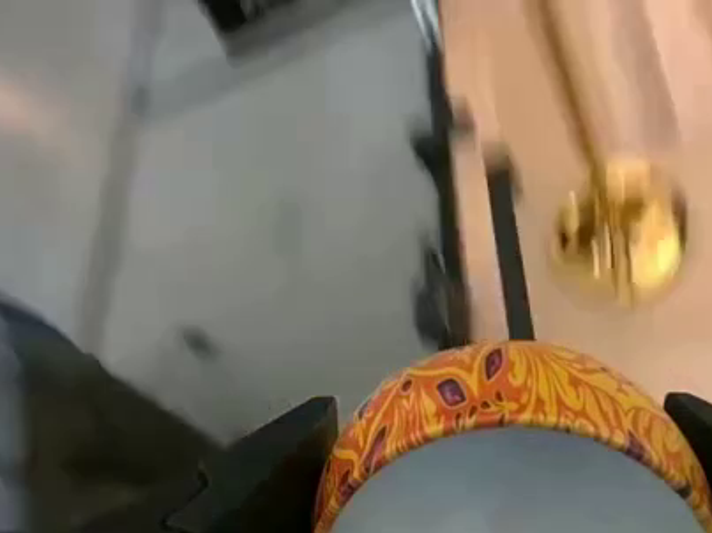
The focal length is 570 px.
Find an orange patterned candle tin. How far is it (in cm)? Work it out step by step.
Location: (515, 521)
Edges: (320, 488), (707, 488)
Size in the image = 707 − 320 = 387 px
True size ≈ 5.4 cm
Depth = focal length × true size / size in the image = 570 × 5.4 / 387 = 8.0 cm
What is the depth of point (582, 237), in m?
0.279
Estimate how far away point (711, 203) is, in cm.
26.8
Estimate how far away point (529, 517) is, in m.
0.078
